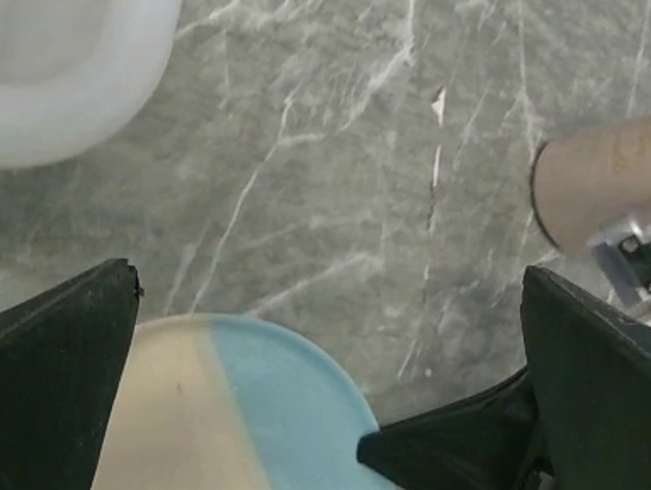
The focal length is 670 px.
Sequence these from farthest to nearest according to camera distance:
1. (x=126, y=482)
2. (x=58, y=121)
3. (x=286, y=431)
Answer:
(x=286, y=431) → (x=126, y=482) → (x=58, y=121)

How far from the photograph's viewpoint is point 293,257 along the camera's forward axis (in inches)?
13.27

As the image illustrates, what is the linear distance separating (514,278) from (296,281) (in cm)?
16.9

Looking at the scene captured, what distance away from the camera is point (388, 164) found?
38.1cm

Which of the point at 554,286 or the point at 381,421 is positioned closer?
the point at 554,286

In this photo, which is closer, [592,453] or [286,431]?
[592,453]

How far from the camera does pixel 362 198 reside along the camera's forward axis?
36.7 cm

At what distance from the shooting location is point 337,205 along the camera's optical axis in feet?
1.170

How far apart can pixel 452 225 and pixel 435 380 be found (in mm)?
93

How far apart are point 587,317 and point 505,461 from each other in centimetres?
21.2

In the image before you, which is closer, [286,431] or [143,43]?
[143,43]

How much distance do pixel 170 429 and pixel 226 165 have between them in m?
0.121

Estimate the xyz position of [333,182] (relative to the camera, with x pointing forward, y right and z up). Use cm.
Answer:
(35.6, 0.5, 3.4)

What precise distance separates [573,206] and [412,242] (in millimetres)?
122

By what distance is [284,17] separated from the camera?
34.7 centimetres

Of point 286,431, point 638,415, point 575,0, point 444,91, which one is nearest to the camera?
point 638,415

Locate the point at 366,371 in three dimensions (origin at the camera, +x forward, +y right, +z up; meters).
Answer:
(0.358, 0.022, -0.067)

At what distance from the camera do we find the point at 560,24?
0.497m

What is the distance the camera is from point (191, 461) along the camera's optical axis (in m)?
0.289

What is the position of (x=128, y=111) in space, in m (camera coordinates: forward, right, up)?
(0.169, -0.050, 0.034)

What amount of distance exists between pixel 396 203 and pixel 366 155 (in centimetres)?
3.3

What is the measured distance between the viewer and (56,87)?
0.155m

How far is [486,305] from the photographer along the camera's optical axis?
418 millimetres
